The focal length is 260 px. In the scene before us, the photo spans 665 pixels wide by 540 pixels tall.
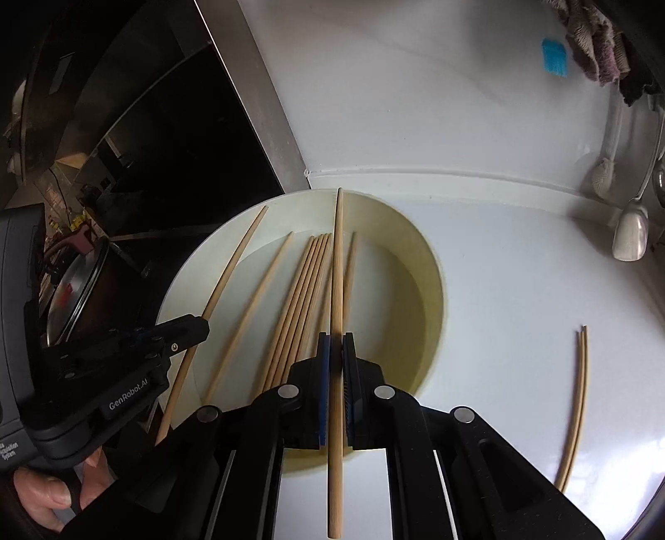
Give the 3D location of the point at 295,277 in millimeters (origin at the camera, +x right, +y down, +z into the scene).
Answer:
(-42, -6, 277)

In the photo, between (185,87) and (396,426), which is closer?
(396,426)

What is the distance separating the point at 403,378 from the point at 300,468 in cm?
10.9

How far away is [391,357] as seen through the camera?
0.207m

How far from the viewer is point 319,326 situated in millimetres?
237

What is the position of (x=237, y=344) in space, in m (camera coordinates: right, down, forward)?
(-0.101, 0.065, 0.251)

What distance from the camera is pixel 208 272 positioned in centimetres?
29.5

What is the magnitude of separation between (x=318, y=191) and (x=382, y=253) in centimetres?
9.9

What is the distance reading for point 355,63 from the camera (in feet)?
0.720

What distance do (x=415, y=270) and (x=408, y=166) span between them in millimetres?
180

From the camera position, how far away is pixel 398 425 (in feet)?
0.201

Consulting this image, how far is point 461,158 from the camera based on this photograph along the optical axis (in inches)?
11.23

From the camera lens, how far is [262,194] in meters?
0.340

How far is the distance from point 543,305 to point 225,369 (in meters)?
0.347

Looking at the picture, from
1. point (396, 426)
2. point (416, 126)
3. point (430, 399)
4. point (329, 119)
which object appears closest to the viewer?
point (396, 426)

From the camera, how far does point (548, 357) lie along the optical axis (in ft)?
0.587

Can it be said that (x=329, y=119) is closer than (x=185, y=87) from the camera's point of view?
No

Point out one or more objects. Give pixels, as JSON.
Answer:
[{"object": "blue bristled brush", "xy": [555, 56]}, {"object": "single chopstick", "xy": [337, 270]}]
